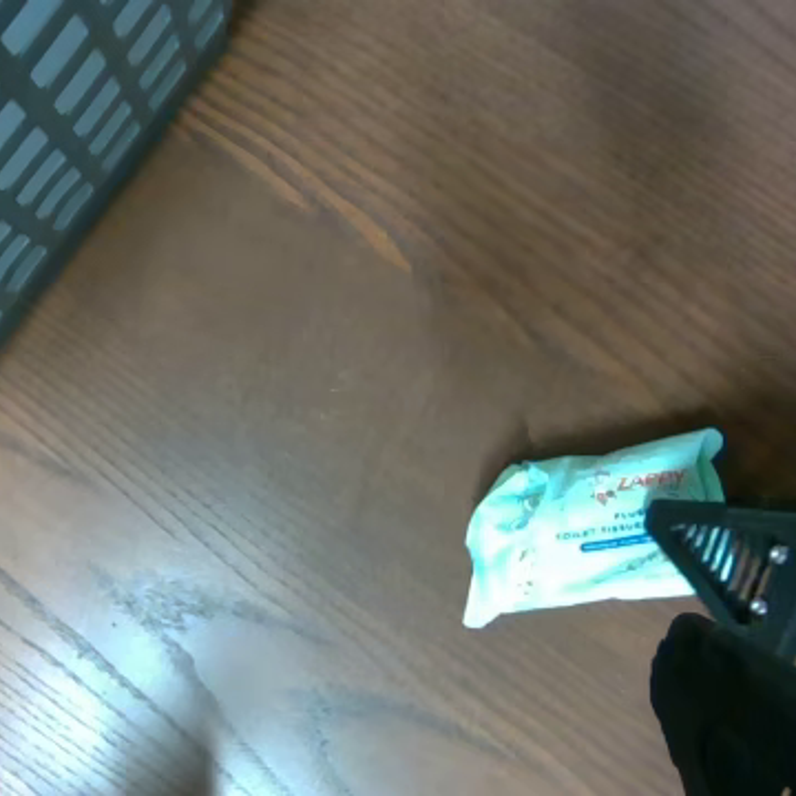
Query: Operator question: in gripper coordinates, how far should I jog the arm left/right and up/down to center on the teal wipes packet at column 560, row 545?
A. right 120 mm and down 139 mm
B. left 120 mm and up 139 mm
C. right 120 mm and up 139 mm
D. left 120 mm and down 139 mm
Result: A
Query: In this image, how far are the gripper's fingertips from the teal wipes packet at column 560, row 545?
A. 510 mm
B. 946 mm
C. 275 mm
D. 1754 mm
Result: C
